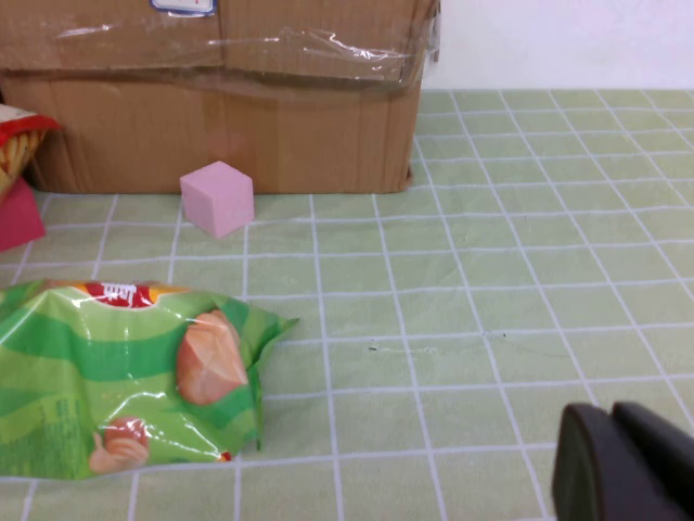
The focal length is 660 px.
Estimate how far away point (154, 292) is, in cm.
30.5
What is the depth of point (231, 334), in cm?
29.8
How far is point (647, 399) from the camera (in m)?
0.378
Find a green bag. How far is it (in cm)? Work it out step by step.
Pixel: (108, 375)
Opposite edges: (146, 463), (149, 283)
Apparent span = √((149 − 146)² + (463 − 283)²) = 180 px
True span ≈ 8.9 cm
Depth = focal length × true span ÷ apparent span = 660 × 8.9 ÷ 180 = 32.6 cm
